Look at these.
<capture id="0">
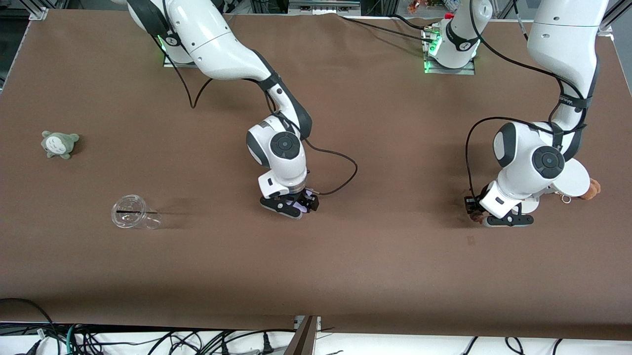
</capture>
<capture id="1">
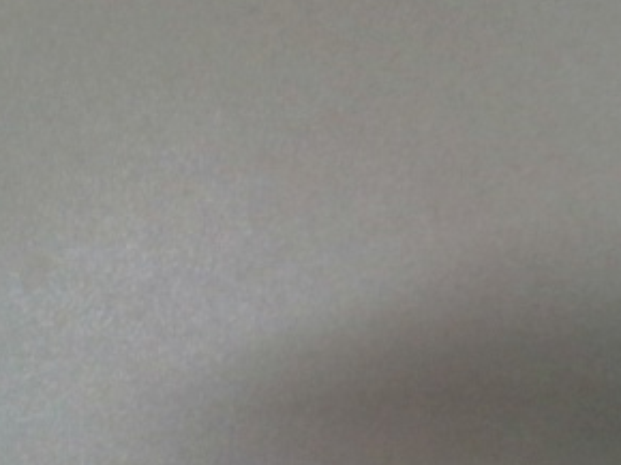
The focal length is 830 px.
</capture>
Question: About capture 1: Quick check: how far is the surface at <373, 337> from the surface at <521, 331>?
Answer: 1.2 in

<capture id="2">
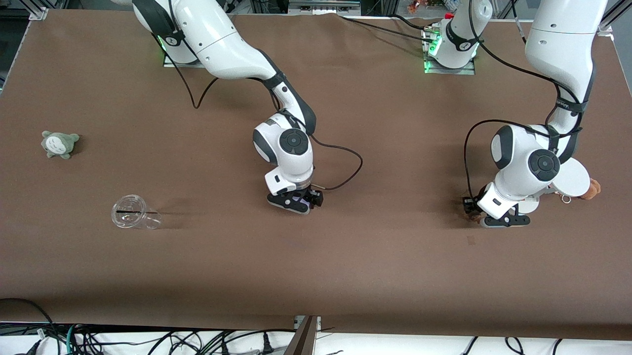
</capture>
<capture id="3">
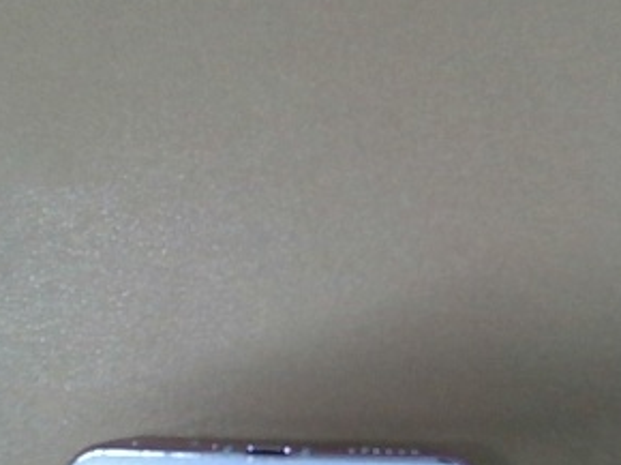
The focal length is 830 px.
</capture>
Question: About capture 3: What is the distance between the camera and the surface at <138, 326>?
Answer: 6.3 in

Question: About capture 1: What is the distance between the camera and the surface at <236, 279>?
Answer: 6.8 in

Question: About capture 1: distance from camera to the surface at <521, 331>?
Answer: 6.6 in

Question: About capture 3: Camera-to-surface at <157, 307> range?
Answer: 6.3 in

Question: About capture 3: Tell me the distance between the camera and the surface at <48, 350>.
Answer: 6.3 in

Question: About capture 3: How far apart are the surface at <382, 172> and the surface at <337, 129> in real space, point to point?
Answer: 0.5 in

